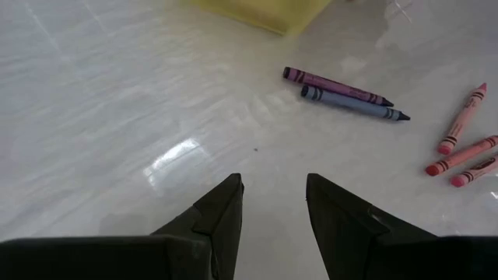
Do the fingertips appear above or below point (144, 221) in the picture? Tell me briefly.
The fingertips appear above point (144, 221) in the picture.
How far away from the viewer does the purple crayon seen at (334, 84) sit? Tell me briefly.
Somewhere near 19 cm.
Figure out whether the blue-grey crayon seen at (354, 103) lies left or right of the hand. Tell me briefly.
Right, as far as I can tell.
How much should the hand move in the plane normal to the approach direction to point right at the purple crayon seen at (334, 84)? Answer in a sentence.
You'd move 5 cm right and 3 cm up.
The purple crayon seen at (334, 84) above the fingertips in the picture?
Yes.
